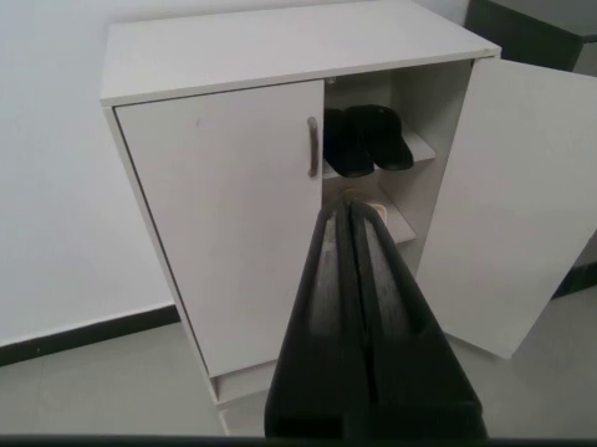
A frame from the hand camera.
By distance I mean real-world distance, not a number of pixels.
The segment joining point (143,282) and point (276,225) has a length of 53.3 cm.
The segment joining point (372,108) and point (509,275) has a length of 40.5 cm.
The segment joining point (484,27) and point (275,108) has a length of 50.9 cm.
Measured from the camera, the closer of point (484,27) and point (275,108) is point (275,108).
The distance from the camera to point (372,108) comes out to 77.4 cm.
